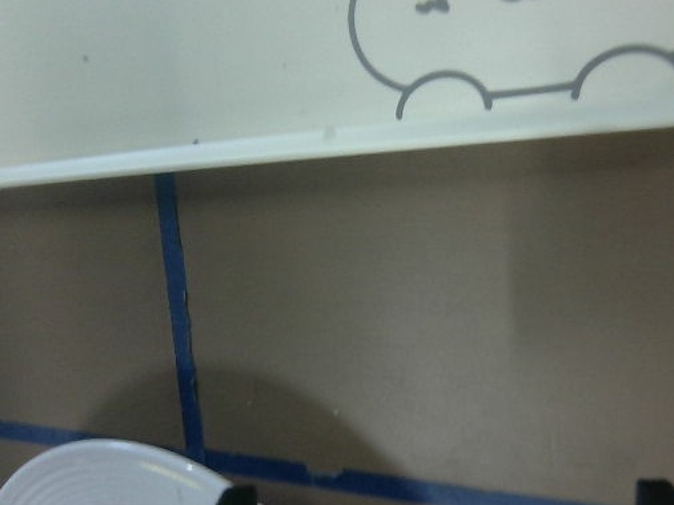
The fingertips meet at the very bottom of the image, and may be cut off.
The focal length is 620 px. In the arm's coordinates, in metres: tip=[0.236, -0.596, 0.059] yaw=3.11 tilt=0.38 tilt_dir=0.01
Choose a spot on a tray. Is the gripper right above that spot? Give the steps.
Tray: at (120, 63)
Going straight down, the gripper lands at: (494, 418)
Gap right in the picture ≈ -0.149 m
Gap up in the picture ≈ 0.132 m
Picture right, in the arm's axes = (cos(yaw), sin(yaw)) = (cos(3.11), sin(3.11)) = (-1.000, 0.032)
Picture up, in the arm's axes = (-sin(yaw), cos(yaw)) = (-0.032, -1.000)
Move = gap right · picture right + gap up · picture up = -0.149 · (-1.000, 0.032) + 0.132 · (-0.032, -1.000) = (0.145, -0.137) m
Goal = tip + move = (0.236, -0.596) + (0.145, -0.137) = (0.381, -0.733) m
Distance to move = √(0.145² + (-0.137)²) = 0.199 m
Lined up (within 0.02 m)? 0.199 ≥ 0.02, so no
